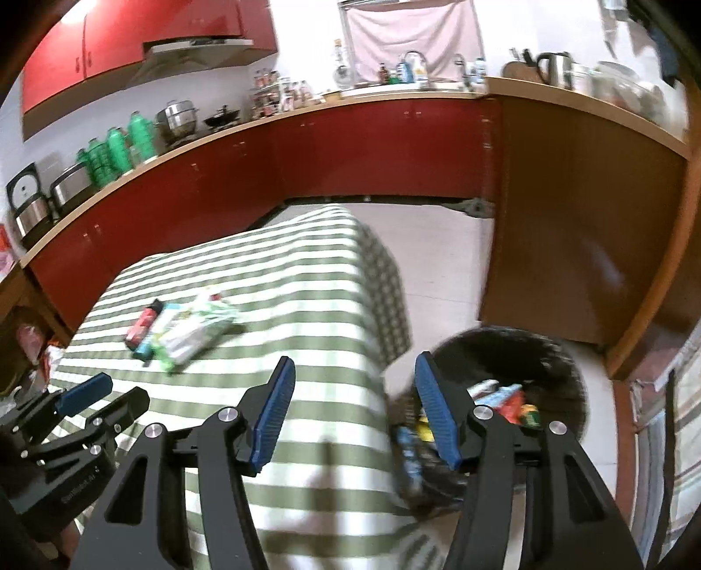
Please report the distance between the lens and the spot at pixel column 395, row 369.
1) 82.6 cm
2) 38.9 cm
1)
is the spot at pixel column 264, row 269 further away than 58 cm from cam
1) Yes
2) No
2)
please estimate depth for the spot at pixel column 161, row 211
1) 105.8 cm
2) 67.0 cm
1)
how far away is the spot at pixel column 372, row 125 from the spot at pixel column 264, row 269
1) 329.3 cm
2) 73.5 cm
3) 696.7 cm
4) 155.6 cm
4)
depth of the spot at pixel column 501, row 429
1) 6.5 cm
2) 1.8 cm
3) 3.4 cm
1)
